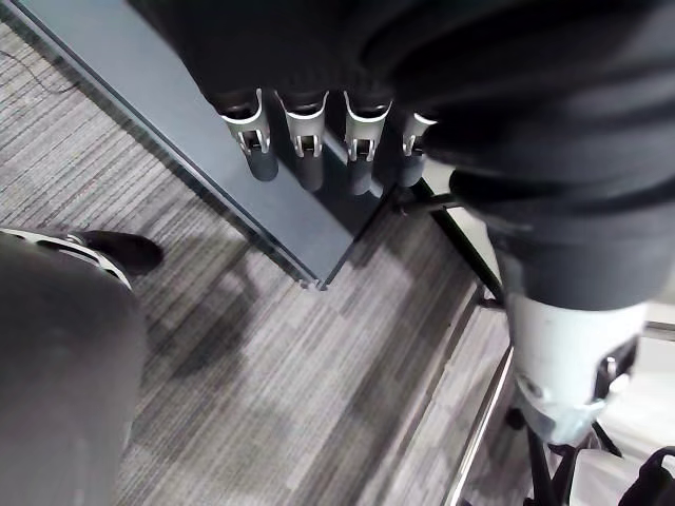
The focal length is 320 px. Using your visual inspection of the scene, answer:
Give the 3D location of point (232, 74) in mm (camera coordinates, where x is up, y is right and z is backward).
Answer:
(47, -28, -80)

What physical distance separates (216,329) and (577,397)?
0.582m

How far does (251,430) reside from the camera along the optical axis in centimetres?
61.4

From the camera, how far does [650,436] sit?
107.2 cm

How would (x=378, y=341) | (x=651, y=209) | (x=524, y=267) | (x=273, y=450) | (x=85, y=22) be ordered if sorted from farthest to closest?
(x=378, y=341)
(x=273, y=450)
(x=85, y=22)
(x=524, y=267)
(x=651, y=209)

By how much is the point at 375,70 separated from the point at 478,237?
846mm

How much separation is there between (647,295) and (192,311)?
1.993 feet

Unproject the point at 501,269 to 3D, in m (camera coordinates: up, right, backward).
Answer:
(-0.002, 0.042, -0.088)

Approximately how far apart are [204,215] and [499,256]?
584 millimetres

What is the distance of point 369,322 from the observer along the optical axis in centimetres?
75.0

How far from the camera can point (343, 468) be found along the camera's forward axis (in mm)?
708

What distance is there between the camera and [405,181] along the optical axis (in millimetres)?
161

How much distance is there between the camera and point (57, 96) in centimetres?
47.8

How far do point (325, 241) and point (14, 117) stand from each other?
48.1 centimetres

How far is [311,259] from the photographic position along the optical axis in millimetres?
522

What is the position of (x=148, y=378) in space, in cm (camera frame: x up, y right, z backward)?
(-19.2, -33.0, -53.4)

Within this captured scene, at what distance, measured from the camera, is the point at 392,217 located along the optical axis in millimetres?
790

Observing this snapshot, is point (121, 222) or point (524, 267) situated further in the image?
point (121, 222)

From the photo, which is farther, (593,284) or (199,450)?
(199,450)

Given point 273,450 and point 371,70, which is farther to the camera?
point 273,450

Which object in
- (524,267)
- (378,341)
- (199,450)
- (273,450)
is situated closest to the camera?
(524,267)

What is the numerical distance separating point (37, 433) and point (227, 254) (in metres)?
0.503

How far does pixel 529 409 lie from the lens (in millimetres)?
119
